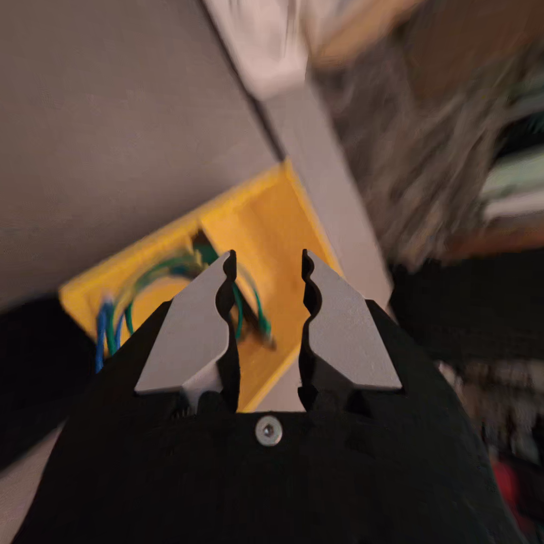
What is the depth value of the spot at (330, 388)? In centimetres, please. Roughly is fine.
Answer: roughly 7cm
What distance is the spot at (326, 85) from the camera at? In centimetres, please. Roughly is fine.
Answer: roughly 153cm
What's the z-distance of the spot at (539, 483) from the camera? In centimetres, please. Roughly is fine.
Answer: roughly 243cm
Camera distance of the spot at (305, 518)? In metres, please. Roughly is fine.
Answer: roughly 0.04m
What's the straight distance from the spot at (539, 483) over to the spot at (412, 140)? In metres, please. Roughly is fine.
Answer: roughly 3.82m
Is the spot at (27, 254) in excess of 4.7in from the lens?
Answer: yes
